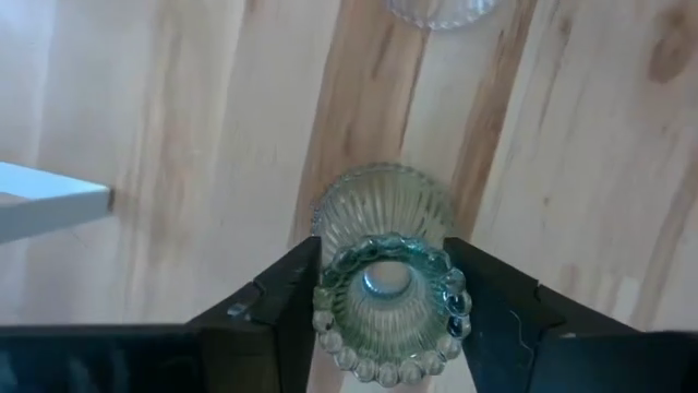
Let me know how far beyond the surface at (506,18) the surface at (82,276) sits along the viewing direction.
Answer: approx. 1.0 inches
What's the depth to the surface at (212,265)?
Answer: approx. 7.1 inches
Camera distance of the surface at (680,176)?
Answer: approx. 6.4 inches
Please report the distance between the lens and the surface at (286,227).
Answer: approx. 6.9 inches
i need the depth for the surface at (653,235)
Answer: approx. 6.6 inches
